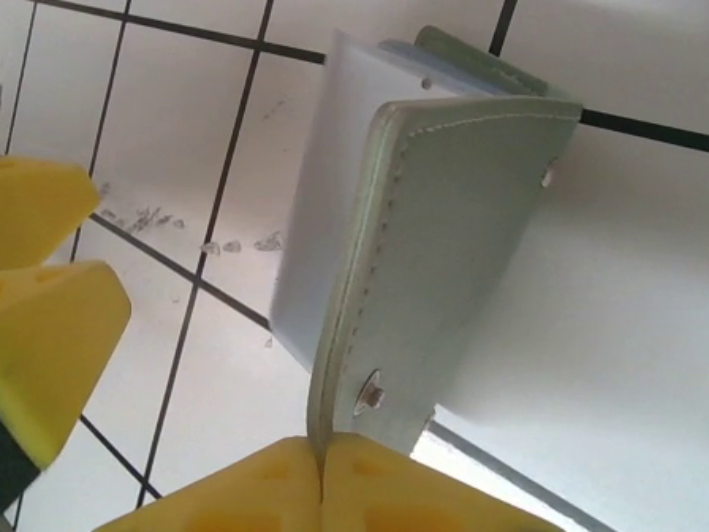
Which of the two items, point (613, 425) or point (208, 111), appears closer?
point (613, 425)

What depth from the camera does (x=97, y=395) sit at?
0.31m

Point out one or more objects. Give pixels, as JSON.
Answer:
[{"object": "card holder", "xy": [451, 250]}, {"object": "small metal snap", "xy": [369, 390]}]

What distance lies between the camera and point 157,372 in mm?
278

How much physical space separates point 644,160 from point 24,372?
0.492ft

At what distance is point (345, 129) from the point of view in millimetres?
158

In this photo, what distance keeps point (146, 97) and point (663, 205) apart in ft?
0.73

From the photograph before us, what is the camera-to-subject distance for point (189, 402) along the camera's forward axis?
265 millimetres

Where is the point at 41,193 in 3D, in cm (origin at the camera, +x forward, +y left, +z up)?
(19.7, 10.3, 2.4)

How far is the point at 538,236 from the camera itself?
0.18 metres

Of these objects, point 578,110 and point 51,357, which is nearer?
point 51,357

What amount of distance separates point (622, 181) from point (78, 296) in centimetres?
13.4

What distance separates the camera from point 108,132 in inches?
11.94

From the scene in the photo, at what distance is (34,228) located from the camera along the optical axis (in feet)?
0.65

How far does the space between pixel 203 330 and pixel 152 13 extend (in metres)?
0.15

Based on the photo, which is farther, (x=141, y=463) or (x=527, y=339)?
(x=141, y=463)

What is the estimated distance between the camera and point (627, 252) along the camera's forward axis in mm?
164

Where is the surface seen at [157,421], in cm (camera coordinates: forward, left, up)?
(27.7, 8.9, -7.0)
